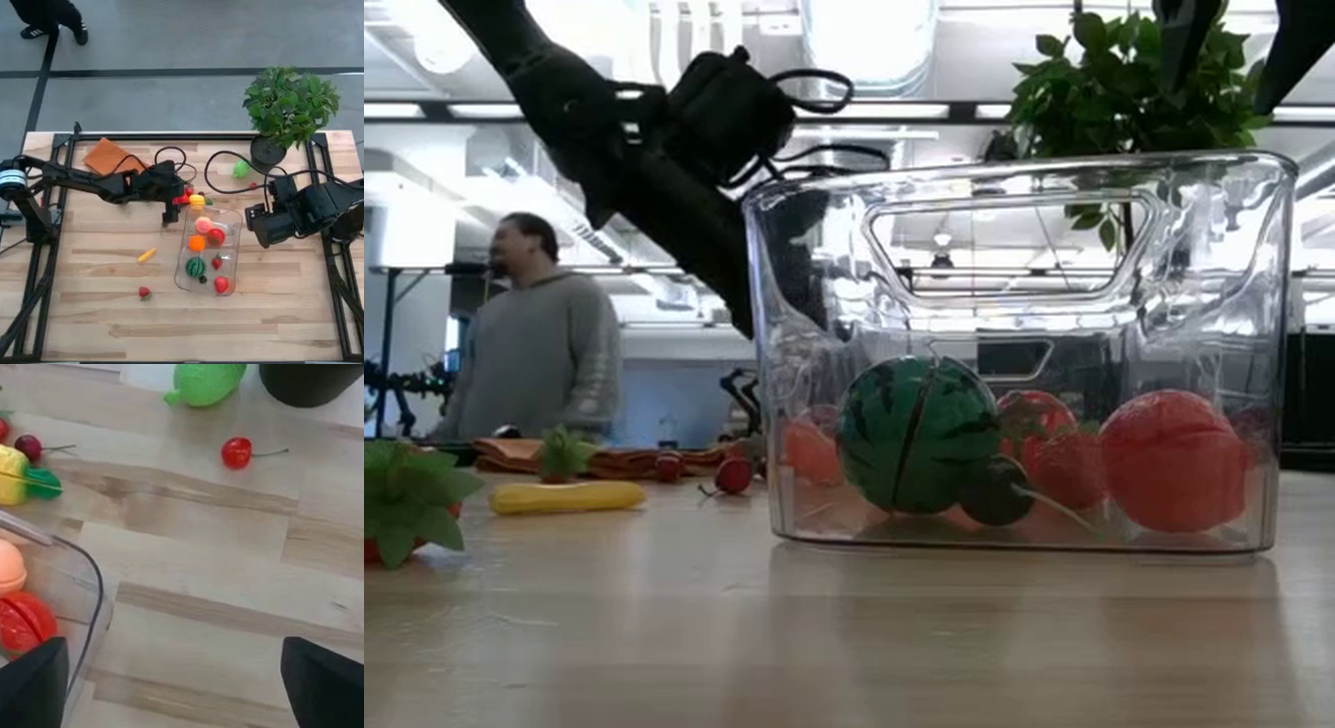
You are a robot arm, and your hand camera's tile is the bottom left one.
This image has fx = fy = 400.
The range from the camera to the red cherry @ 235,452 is 333mm.
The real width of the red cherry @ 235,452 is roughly 25mm.
